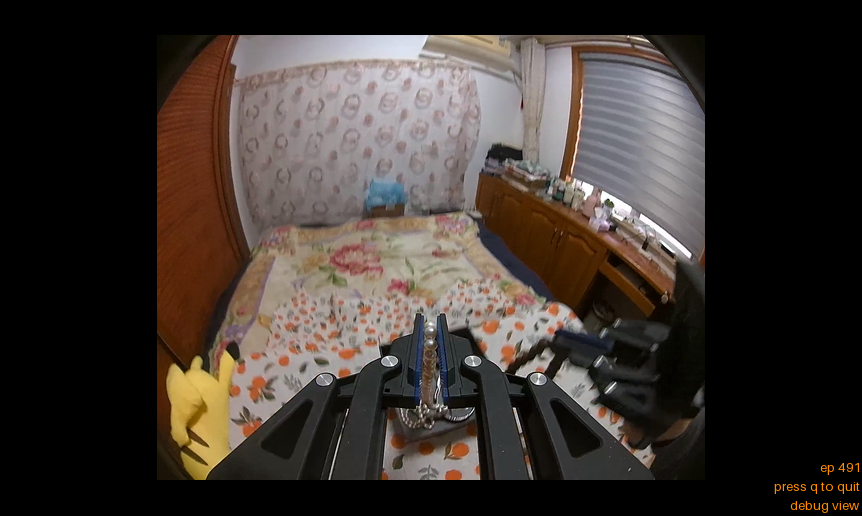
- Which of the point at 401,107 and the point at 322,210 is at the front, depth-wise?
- the point at 401,107
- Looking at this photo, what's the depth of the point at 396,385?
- 0.07 m
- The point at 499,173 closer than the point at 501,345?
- no
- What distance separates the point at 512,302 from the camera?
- 0.82 m
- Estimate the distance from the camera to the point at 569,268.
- 1.23 m
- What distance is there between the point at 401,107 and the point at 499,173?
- 1.13 m
